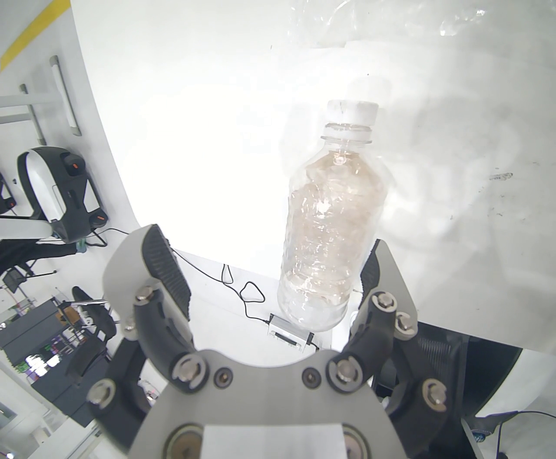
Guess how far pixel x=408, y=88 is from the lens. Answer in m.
About 0.129 m from the camera.
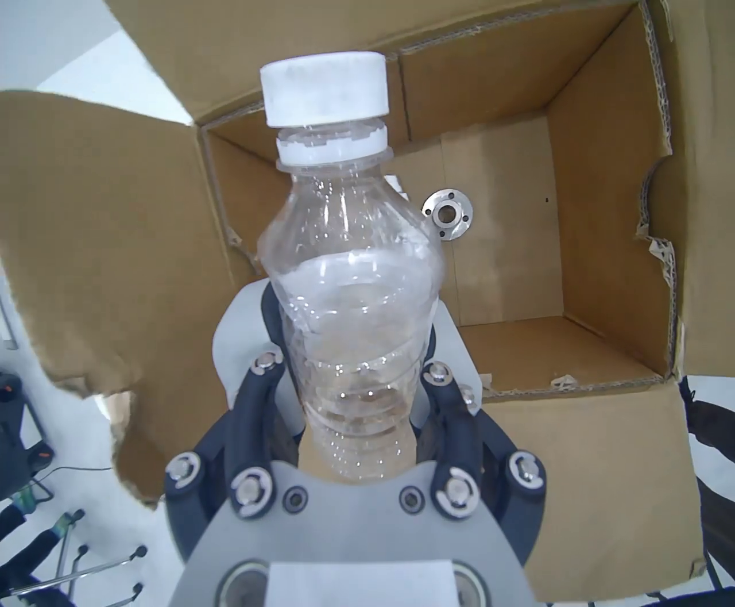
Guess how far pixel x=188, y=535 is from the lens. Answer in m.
About 0.060 m from the camera.
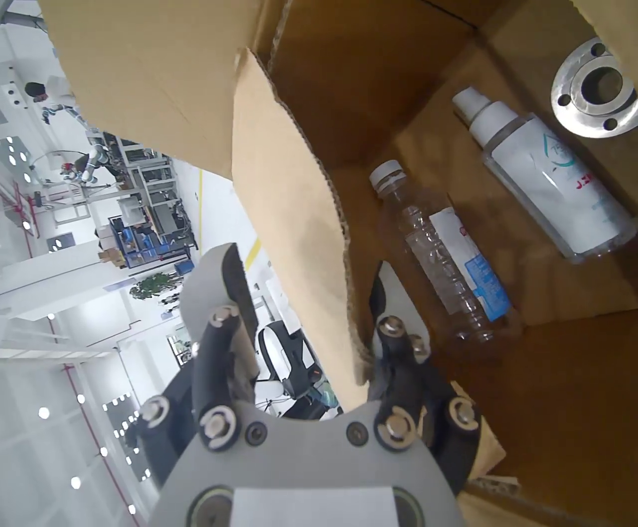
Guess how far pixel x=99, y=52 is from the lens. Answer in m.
About 0.123 m from the camera.
